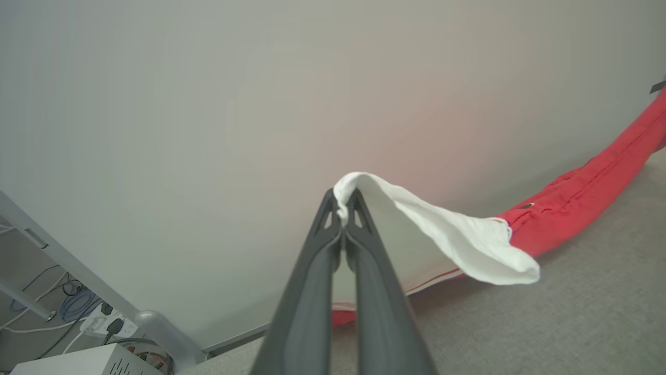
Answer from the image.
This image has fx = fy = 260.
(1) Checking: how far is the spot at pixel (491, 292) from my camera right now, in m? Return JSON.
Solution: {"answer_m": 0.201}
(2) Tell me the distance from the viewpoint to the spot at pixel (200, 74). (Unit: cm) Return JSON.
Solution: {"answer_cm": 27.2}
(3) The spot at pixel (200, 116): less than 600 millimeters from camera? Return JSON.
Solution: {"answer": true}
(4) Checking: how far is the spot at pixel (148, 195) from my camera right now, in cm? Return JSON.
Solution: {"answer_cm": 32.4}
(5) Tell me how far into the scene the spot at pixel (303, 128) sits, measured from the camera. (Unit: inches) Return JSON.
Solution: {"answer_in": 12.6}
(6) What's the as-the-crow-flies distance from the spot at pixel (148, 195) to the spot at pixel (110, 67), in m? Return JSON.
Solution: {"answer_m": 0.154}
